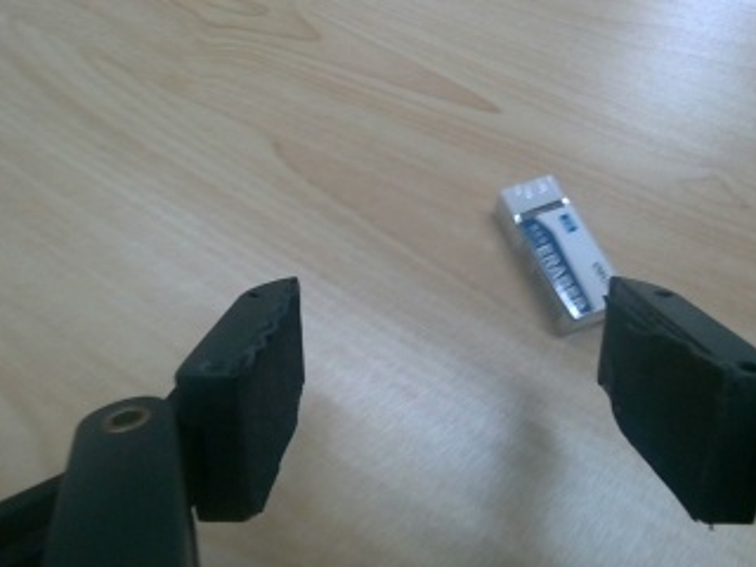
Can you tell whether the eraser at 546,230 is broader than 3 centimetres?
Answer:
no
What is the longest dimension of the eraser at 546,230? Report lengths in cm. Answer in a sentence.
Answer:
It measures roughly 4.4 centimetres.
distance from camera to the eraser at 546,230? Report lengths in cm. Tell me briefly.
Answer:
14.2 centimetres or so.
